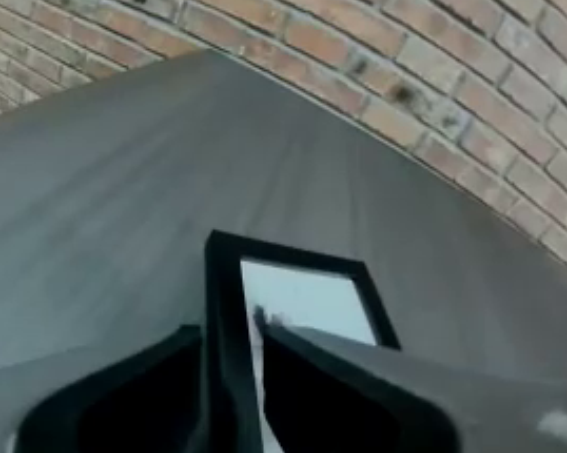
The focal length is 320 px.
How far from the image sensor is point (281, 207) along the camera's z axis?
257 millimetres

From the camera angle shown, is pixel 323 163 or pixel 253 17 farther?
pixel 253 17

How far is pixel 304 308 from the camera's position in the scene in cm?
16.8

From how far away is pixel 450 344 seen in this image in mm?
243

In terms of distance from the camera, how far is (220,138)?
11.27 inches

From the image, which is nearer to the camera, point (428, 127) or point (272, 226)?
point (272, 226)

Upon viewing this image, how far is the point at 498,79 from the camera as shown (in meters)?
0.468

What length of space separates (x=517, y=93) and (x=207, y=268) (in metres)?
0.607

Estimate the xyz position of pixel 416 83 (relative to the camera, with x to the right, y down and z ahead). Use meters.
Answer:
(0.234, -0.238, 0.496)

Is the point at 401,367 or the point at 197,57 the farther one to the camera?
the point at 197,57

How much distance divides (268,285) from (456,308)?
21.0 centimetres

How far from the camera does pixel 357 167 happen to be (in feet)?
1.330

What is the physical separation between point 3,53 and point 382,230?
3.114 ft

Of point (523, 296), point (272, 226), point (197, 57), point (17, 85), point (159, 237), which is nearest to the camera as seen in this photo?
point (159, 237)

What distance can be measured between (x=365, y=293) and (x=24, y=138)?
24.0cm

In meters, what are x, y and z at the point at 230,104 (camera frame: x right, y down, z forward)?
(-0.062, -0.146, 0.357)

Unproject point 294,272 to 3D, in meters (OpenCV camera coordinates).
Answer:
(0.006, 0.027, 0.183)

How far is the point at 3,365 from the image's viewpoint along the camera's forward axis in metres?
0.092

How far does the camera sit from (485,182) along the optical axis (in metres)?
0.583

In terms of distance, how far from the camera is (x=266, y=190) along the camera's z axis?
0.264 meters

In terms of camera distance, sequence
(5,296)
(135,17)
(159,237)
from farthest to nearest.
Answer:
(135,17), (159,237), (5,296)

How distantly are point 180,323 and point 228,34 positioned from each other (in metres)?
0.514

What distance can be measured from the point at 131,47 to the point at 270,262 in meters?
0.577
